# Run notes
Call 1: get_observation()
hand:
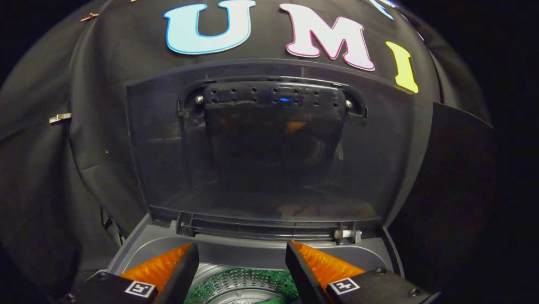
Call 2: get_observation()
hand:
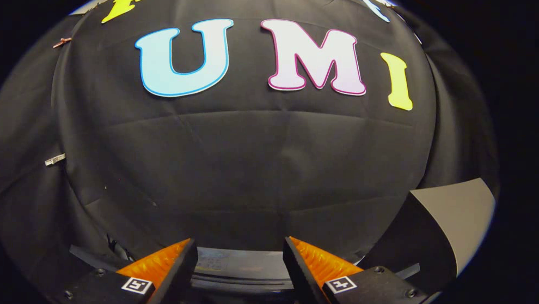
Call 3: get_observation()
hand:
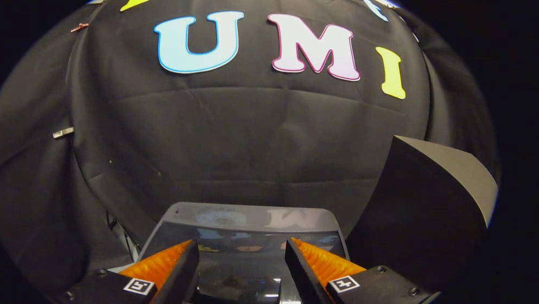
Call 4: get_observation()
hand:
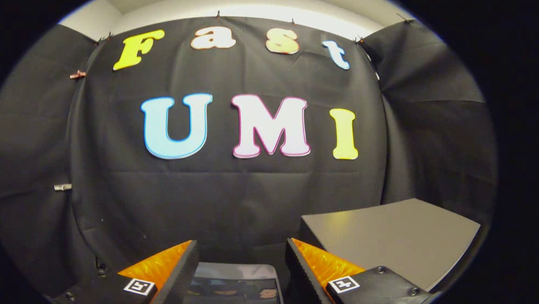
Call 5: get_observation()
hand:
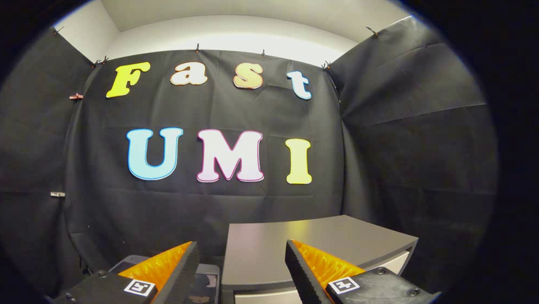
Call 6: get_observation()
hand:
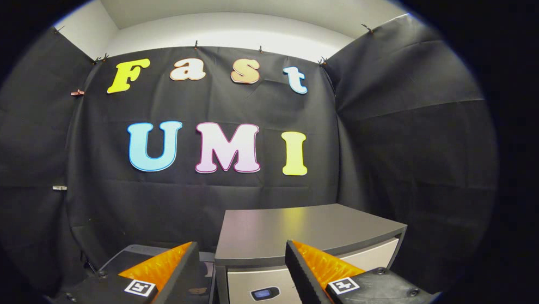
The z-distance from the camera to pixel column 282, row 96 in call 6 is 115.3 cm.
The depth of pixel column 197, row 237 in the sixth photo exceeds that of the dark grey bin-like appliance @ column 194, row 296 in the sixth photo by 50.0 cm.
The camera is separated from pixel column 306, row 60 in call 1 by 51.1 cm.
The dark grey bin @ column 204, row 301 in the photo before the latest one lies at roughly 29.9 cm from the camera.
